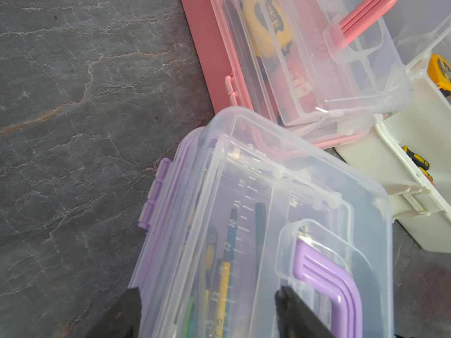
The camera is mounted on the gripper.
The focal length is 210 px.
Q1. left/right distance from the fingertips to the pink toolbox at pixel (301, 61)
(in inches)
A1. right by 3.1 inches

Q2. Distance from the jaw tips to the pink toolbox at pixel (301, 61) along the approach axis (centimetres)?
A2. 12.9 centimetres

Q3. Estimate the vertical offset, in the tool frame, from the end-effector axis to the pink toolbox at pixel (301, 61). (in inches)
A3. up by 3.7 inches

